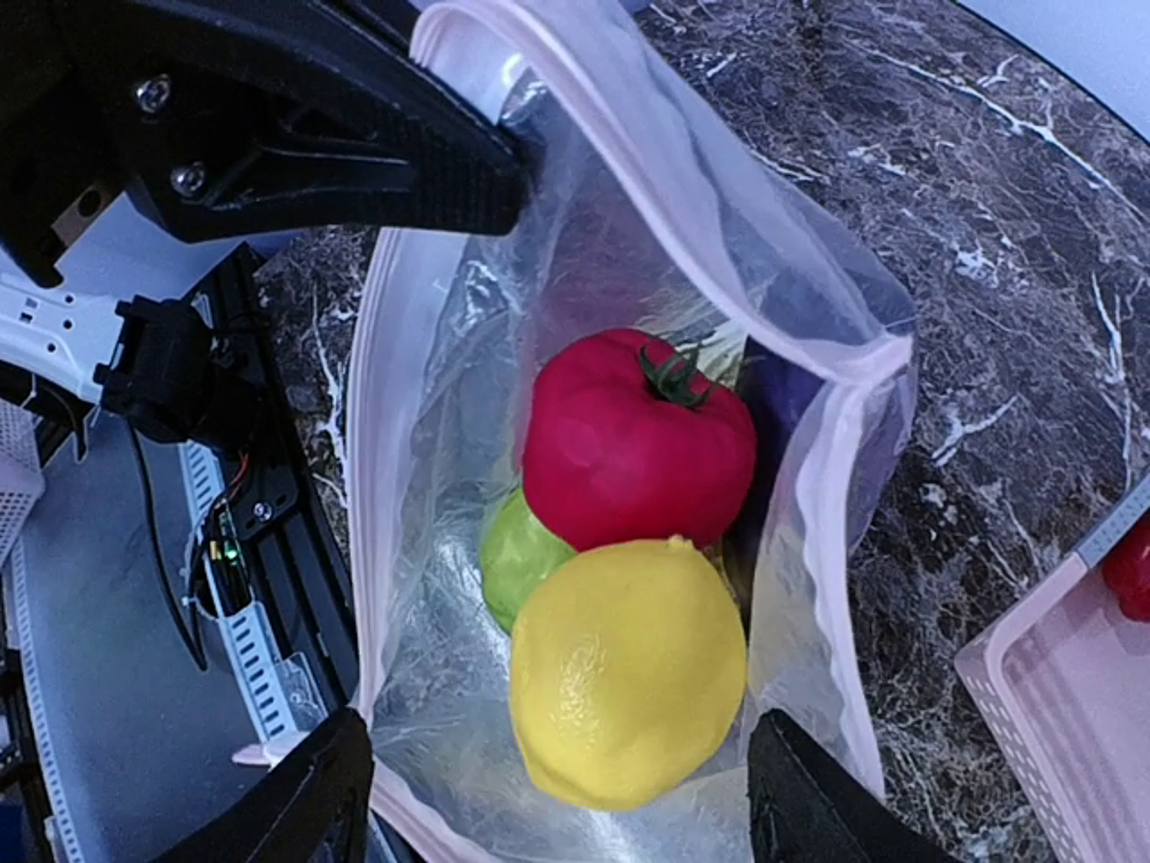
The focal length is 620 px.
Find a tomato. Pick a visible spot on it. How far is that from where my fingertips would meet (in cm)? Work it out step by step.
Where the fingertips would meet: pixel (560, 744), depth: about 9.4 cm
Tomato: pixel (640, 448), depth: about 16.1 cm
Forward = object depth - fingertip depth = 16.1 - 9.4 = 6.7 cm
Right of the fingertips: about 2.1 cm
Down from the fingertips: about -4.8 cm
Total distance = sqrt(forward^2 + right^2 + down^2) = sqrt(6.7^2 + 2.1^2 + (-4.8)^2) = 8.5 cm
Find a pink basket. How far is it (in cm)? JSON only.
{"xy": [1055, 675], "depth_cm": 23.8}
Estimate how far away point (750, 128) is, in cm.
41.1
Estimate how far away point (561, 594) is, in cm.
15.3
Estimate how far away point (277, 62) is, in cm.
6.6
